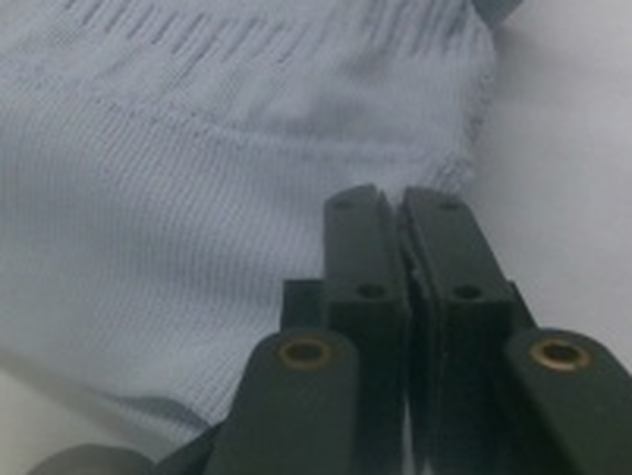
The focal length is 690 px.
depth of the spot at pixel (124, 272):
0.123m.
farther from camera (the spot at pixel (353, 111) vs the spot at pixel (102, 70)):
The spot at pixel (102, 70).
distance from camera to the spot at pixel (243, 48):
0.139m.
